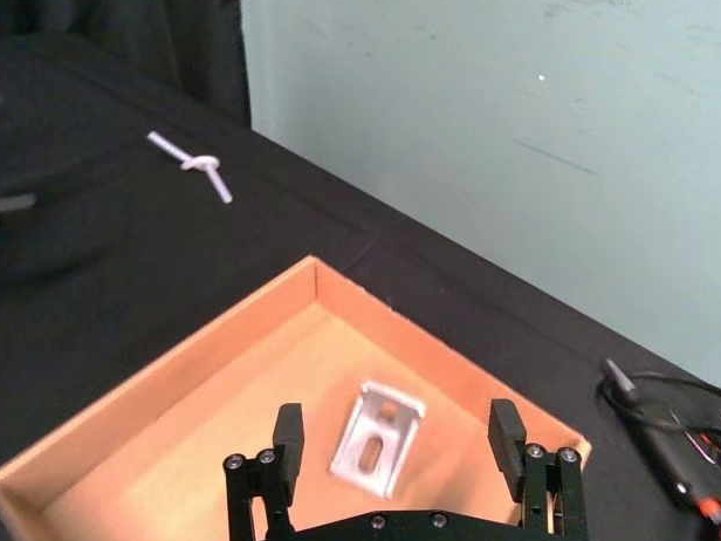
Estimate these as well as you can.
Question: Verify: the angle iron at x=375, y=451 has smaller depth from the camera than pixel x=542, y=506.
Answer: no

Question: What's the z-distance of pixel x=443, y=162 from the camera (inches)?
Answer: ~29 in

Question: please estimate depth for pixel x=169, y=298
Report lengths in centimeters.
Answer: ~33 cm

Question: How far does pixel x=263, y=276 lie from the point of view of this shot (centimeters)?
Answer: ~35 cm

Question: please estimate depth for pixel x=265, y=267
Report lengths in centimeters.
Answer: ~36 cm

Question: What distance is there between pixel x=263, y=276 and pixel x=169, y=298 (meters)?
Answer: ~0.07 m

